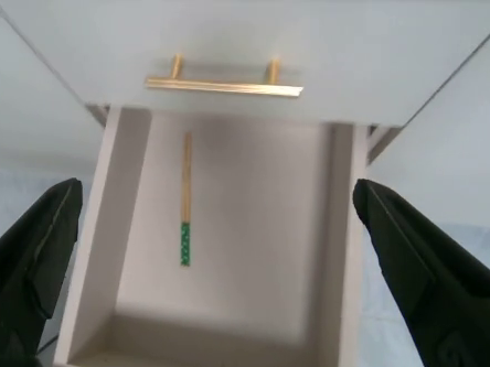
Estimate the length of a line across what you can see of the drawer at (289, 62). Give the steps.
Actual size ≈ 38.6 cm
Edges: (49, 62), (460, 62)
Size in pixels = 460 - 49 = 411 px
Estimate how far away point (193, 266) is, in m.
0.594
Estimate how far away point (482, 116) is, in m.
0.379
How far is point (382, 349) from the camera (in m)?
0.830
